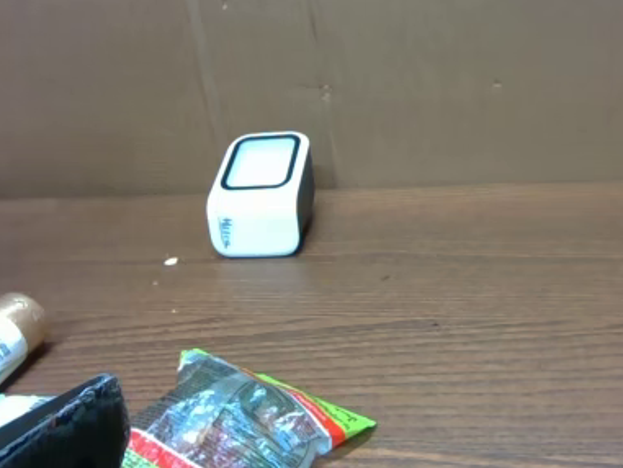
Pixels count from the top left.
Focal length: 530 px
Looking through the camera, pixel column 211, row 77 is about 64 cm away.
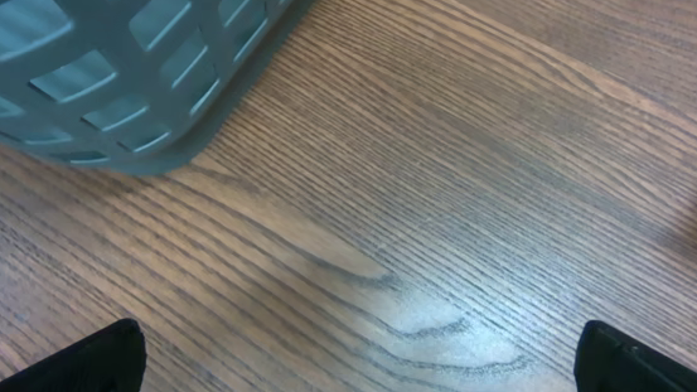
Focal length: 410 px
Looking through the camera, pixel column 624, row 167 is about 21 cm away.
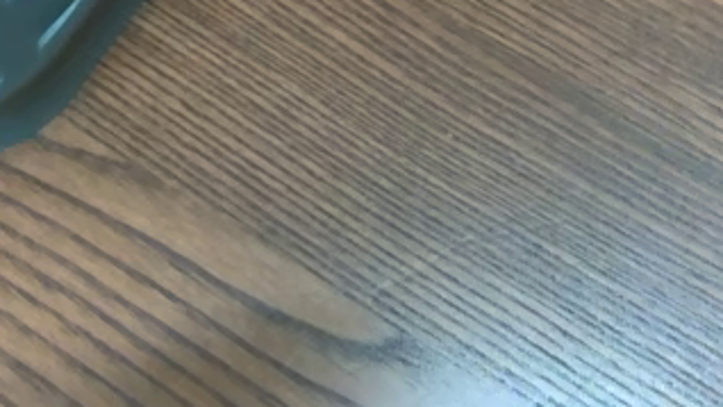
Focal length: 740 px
Looking through the camera, pixel column 96, row 285 is about 20 cm away.
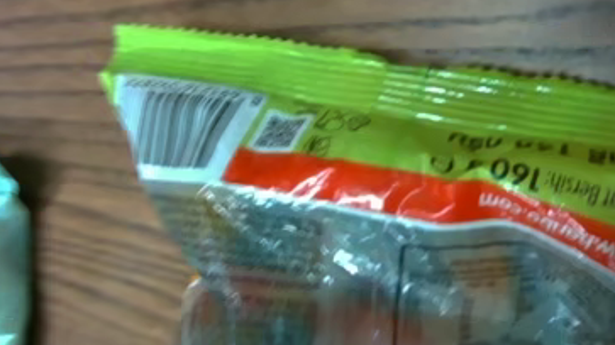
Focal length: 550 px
Looking through the camera, pixel column 609, row 225 is about 9 cm away.
